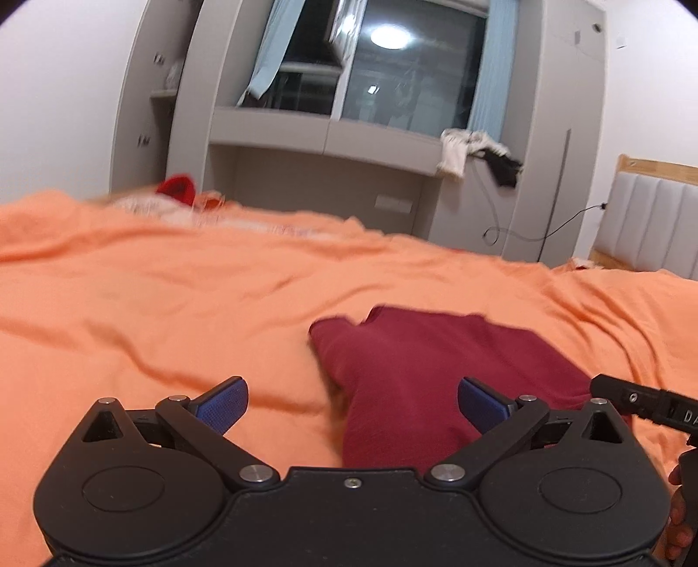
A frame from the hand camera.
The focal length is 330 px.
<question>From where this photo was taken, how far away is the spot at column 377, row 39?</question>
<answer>Around 203 cm.</answer>
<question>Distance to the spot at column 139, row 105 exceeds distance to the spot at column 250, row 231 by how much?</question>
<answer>I'd say 86 cm.</answer>
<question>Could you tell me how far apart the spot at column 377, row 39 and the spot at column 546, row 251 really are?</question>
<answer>They're about 213 cm apart.</answer>
